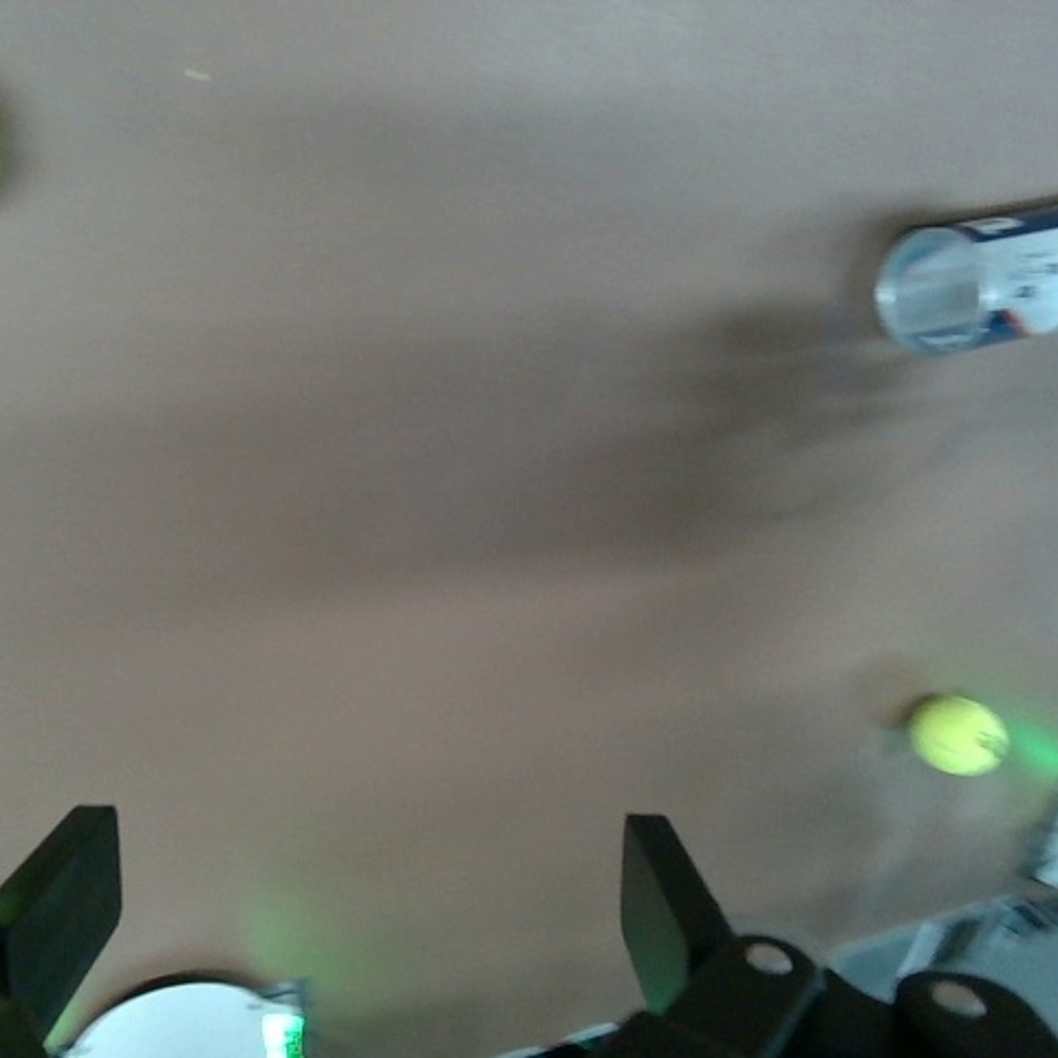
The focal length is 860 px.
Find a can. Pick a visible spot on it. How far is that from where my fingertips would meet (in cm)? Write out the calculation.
Where the fingertips would meet: at (372, 861), depth ≈ 16.4 cm
Can: at (1015, 270), depth ≈ 48.3 cm
Ahead = object depth − fingertip depth = 48.3 − 16.4 = 31.9 cm
Right of the fingertips ≈ 34.7 cm
Down from the fingertips ≈ -21.6 cm
Straight-line distance = √(ahead² + right² + down²) = √(31.9² + 34.7² + (-21.6)²) = 51.8 cm
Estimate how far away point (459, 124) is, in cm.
41.2
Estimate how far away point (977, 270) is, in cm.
47.8
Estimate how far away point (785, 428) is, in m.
0.568
